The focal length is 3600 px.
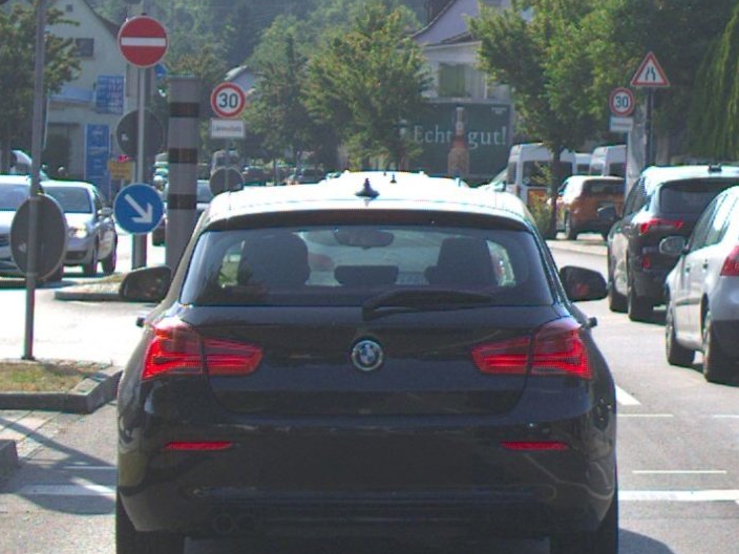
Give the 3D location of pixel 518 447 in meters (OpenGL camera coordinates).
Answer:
(0.48, -0.55, -11.73)

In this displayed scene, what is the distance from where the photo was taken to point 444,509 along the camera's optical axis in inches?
463

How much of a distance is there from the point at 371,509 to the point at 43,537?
131 inches

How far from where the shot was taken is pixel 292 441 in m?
11.6

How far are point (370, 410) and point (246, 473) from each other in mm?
451

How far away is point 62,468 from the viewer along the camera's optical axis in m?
18.1

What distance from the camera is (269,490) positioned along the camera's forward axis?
463 inches

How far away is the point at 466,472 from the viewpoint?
463 inches

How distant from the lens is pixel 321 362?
1179 centimetres

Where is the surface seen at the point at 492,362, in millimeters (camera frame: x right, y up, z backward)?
(403, -278, -11806)

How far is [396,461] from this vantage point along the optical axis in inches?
457

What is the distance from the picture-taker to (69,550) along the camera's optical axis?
14263mm

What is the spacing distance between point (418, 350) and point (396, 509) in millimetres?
524

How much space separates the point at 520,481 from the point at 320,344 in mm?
791

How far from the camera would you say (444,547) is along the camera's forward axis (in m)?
11.7

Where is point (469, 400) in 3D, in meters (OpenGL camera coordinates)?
(0.33, -0.40, -11.73)

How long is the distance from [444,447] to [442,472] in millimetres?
83
